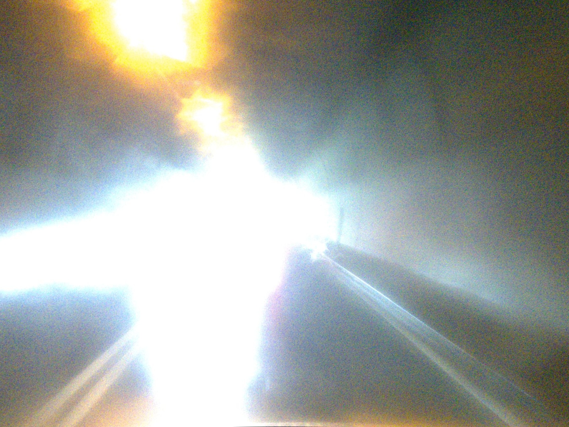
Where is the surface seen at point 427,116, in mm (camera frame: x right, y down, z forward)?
(3091, -2000, 12398)

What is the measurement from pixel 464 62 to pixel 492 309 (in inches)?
158

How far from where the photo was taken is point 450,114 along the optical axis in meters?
10.8

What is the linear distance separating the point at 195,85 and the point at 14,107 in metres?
4.69

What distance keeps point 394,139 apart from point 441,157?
13.0 feet

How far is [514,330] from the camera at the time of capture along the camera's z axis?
6.96m

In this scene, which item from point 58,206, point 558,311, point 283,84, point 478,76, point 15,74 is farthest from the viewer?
point 58,206

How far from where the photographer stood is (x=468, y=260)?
10125mm

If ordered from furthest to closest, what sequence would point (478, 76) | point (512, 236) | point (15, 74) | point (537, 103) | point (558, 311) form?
point (15, 74)
point (478, 76)
point (512, 236)
point (537, 103)
point (558, 311)

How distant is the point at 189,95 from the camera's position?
1776 centimetres

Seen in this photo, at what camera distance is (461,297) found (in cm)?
949

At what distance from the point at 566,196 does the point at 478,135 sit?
2.96m

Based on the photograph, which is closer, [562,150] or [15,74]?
[562,150]

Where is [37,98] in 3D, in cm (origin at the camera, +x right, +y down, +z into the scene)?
(-683, -303, 1583)

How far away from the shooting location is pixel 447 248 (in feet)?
36.9

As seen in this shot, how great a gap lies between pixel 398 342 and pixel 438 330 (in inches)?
22.4

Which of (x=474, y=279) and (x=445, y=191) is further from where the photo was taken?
(x=445, y=191)

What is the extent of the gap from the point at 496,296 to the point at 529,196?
5.09 feet

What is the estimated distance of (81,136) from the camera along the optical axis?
19901mm

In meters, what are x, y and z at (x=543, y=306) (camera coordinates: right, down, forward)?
(3.22, 1.10, 7.18)

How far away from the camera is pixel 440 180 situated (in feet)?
39.1

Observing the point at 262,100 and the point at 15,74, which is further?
the point at 262,100

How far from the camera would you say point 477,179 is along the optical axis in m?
9.72
